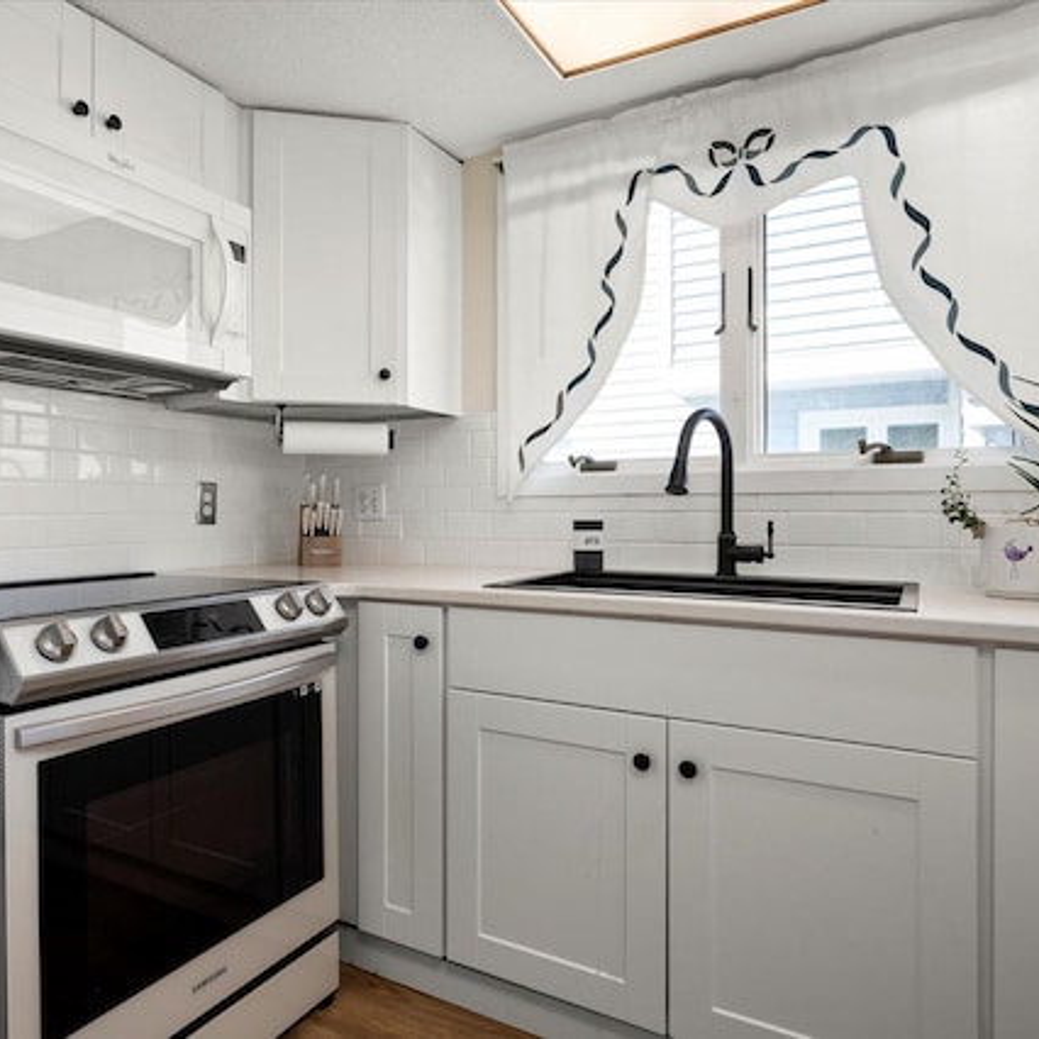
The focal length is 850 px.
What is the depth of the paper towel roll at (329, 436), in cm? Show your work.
Edge pixels: (280, 438), (392, 440)
True span: about 33.1 cm
Span in pixels = sqrt((392 - 280)^2 + (440 - 438)^2) = 112 px
Distance from the camera = focal length * true span / span in pixels = 850 * 33.1 / 112 = 251.2 cm
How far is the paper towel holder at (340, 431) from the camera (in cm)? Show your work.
Edge pixels: (276, 429), (393, 436)
True span: about 34.4 cm
Span in pixels = sqrt((393 - 276)^2 + (436 - 429)^2) = 117 px
Distance from the camera = focal length * true span / span in pixels = 850 * 34.4 / 117 = 249.9 cm
